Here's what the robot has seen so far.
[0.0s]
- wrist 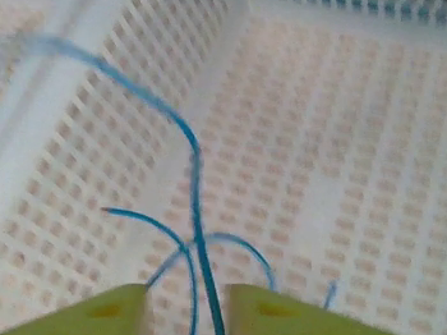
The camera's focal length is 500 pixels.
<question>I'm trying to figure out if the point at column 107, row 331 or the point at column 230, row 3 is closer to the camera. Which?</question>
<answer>The point at column 107, row 331</answer>
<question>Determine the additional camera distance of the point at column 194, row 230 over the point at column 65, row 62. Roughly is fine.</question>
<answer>About 2 inches</answer>
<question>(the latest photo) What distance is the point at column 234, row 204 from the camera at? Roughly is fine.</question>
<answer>About 12 inches</answer>
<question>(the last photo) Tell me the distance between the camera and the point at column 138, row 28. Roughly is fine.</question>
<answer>About 11 inches</answer>
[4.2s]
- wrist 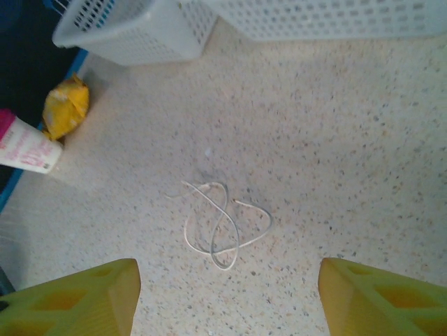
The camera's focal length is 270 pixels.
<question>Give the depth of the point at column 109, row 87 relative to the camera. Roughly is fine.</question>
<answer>About 19 inches</answer>
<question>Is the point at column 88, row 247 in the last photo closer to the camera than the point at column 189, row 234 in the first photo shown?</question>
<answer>No</answer>
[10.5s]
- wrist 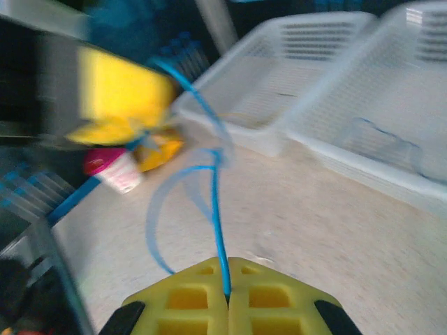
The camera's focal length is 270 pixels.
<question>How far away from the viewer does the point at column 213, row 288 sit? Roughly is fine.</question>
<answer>About 3 inches</answer>
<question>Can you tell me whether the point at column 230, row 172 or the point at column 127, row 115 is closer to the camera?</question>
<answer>The point at column 127, row 115</answer>
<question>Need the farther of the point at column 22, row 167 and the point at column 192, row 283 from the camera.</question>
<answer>The point at column 22, row 167</answer>
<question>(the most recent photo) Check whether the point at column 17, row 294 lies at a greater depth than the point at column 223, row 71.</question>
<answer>No</answer>
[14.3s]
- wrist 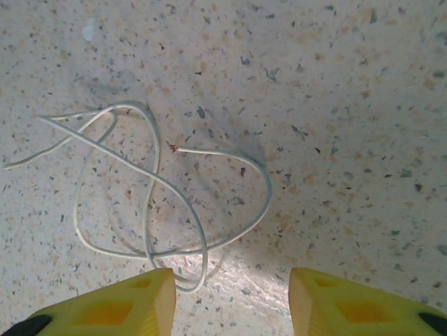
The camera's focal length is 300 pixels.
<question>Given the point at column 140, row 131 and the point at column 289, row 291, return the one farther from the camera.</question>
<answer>The point at column 140, row 131</answer>
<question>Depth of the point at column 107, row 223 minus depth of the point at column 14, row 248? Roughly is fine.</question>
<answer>About -1 inch</answer>
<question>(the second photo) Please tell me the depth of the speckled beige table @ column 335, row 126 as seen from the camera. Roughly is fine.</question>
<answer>About 9 inches</answer>
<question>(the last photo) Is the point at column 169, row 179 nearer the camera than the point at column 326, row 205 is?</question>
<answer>No</answer>
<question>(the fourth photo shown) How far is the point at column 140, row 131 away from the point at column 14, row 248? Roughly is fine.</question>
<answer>About 4 inches</answer>
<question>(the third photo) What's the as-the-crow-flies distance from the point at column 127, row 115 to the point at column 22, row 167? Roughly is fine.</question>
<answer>About 26 inches</answer>
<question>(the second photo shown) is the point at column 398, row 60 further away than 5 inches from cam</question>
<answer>Yes</answer>
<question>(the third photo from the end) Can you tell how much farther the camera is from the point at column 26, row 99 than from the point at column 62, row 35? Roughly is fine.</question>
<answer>About 7 inches</answer>
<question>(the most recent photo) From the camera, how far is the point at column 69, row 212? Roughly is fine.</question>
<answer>About 6 inches</answer>
